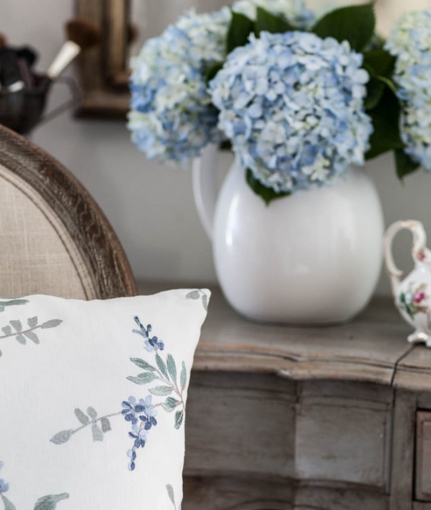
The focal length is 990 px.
The range from the camera to the blue flower cluster near [294, 108] is 97 cm.
The range from the camera to the green hydrangea leaf near [385, 126] is 106 cm.
The range from the camera to the white ceramic vessel near [293, 246] is 107 cm.
The range from the camera to the makeup brush near [74, 44] is 129 cm.
The range from the camera to the pitcher handle near [206, 187] is 119 cm.
The range from the camera to the spot at pixel [269, 116] is 98 cm.
The camera sees the spot at pixel [351, 153] at a depth of 100 cm.
